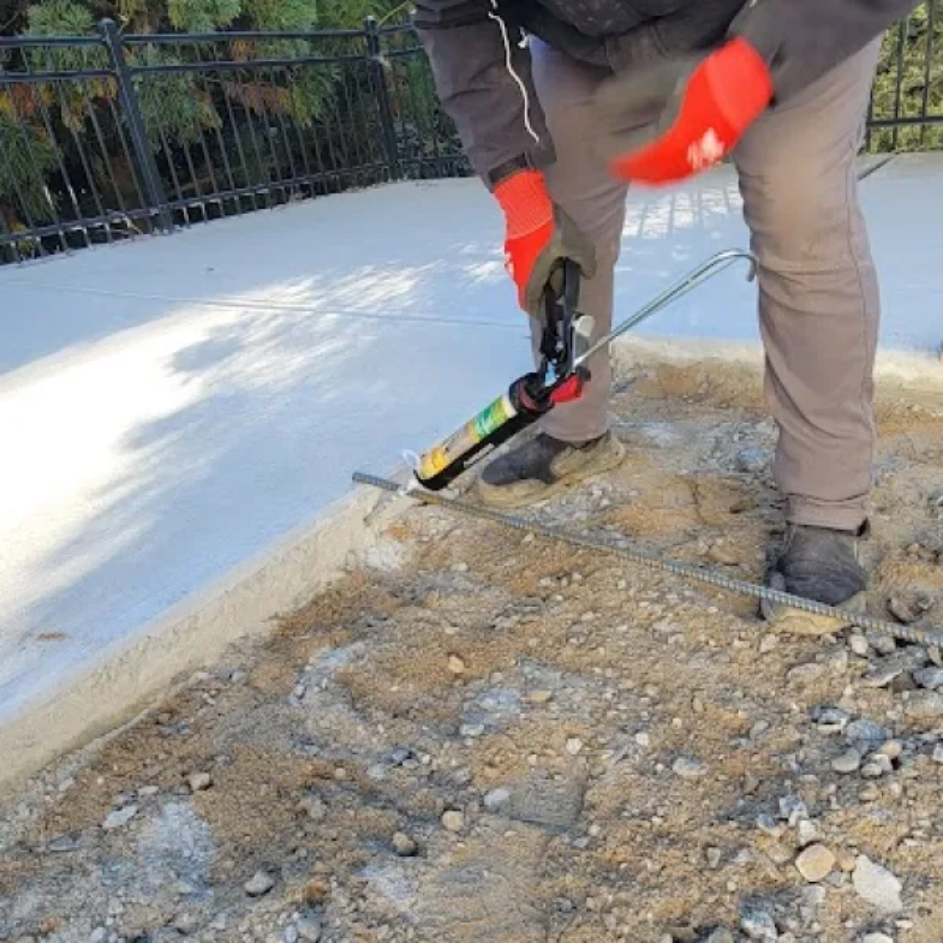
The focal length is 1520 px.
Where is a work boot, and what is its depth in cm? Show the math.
Location: (546, 469)
Endpoints: (478, 489), (621, 445)
Size in pixels = √((621 − 478)² + (489 − 445)²) = 150 px
True size ≈ 22.9 cm
Depth = focal length × true size ÷ size in pixels = 1520 × 22.9 ÷ 150 = 232.1 cm
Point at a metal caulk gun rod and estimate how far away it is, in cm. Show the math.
Location: (675, 294)
Endpoints: (574, 363), (745, 250)
Size in pixels = √((745 − 574)² + (363 − 250)²) = 205 px
True size ≈ 28.8 cm
Depth = focal length × true size ÷ size in pixels = 1520 × 28.8 ÷ 205 = 213.5 cm
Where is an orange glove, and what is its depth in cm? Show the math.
Location: (682, 112)
Endpoints: (607, 151), (767, 69)
Size in pixels = √((767 − 607)² + (151 − 69)²) = 180 px
True size ≈ 20.8 cm
Depth = focal length × true size ÷ size in pixels = 1520 × 20.8 ÷ 180 = 175.6 cm
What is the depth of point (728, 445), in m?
2.391
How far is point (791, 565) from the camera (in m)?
2.002
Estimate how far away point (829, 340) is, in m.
1.964
